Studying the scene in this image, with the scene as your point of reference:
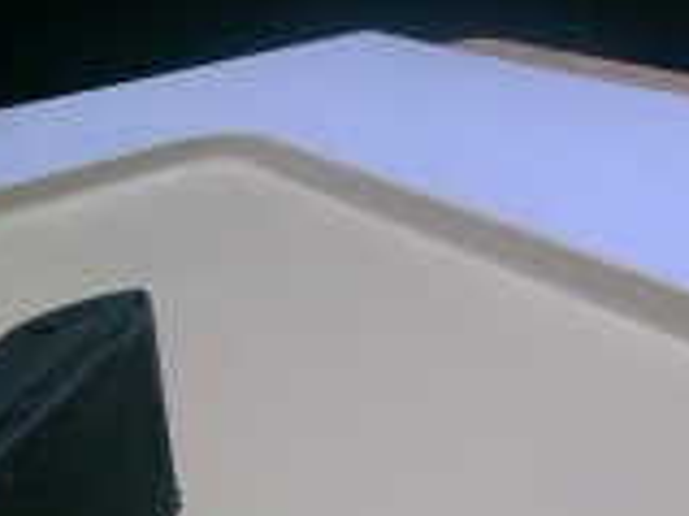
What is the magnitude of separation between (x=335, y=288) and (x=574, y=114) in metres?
0.21

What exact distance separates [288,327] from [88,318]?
7.64 inches

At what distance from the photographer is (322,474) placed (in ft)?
0.71

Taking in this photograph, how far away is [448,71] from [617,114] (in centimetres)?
13.5

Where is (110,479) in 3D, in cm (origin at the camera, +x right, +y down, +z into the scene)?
(-1.9, 1.9, 8.5)

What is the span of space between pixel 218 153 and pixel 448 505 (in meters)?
0.26

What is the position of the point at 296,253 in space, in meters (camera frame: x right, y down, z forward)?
(-0.015, -0.001, 0.333)

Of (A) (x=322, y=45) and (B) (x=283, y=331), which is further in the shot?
(A) (x=322, y=45)

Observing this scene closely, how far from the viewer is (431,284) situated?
0.30 meters

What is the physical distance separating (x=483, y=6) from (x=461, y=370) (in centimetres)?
112.5

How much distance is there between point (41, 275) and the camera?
0.34 meters

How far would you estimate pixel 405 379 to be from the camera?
250mm

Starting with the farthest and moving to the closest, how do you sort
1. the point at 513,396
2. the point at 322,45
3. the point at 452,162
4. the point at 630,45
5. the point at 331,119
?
the point at 630,45 → the point at 322,45 → the point at 331,119 → the point at 452,162 → the point at 513,396

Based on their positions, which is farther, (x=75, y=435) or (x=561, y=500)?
(x=561, y=500)

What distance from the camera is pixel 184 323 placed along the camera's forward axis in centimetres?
29.6

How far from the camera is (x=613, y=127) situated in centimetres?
43.2

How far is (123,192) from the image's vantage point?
0.41m

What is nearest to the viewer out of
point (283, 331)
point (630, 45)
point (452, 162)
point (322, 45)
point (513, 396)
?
point (513, 396)

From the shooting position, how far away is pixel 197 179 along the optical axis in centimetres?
41.5

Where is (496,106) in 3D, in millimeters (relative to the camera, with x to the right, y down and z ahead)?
(79, -78, 480)

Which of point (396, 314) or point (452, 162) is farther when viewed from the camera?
point (452, 162)

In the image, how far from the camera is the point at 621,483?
19.8 cm

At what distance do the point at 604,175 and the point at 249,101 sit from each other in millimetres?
228
